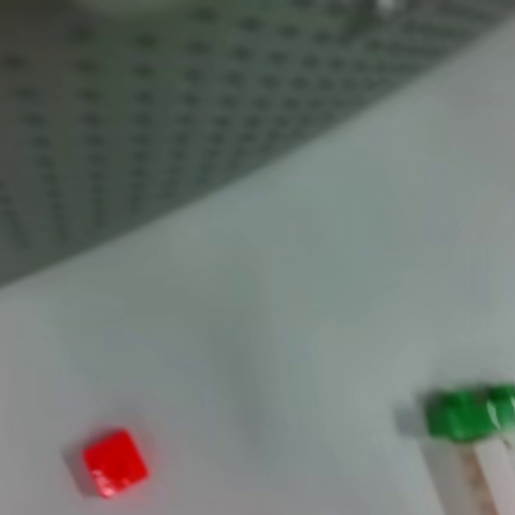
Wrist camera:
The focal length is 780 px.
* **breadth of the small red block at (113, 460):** 1.5 cm.
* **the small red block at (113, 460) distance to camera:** 22.9 cm.
